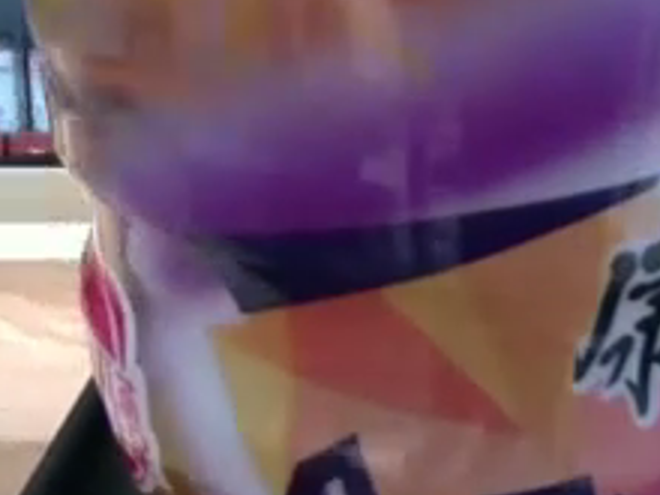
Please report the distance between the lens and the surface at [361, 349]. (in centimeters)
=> The surface at [361, 349] sits about 6.2 centimeters away.
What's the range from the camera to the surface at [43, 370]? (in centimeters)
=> It's about 61.1 centimeters away.
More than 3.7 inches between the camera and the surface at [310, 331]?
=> no
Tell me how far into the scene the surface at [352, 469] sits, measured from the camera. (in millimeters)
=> Roughly 65 millimeters.
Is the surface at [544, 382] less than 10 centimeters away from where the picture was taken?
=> yes
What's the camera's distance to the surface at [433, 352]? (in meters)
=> 0.062 meters, roughly.
